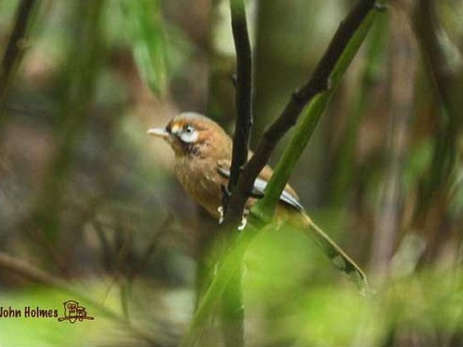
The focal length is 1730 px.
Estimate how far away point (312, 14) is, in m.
1.66
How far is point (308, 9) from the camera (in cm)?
164.5
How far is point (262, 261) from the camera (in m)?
1.00
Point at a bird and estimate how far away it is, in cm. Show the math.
Location: (215, 175)
Opposite edges: (151, 128), (367, 280)
Size in pixels = sqrt((367 - 151)^2 + (280 - 128)^2) = 264 px
Real size ≈ 20.5 cm
Depth = focal length * real size / size in pixels = 1730 * 20.5 / 264 = 134.3 cm
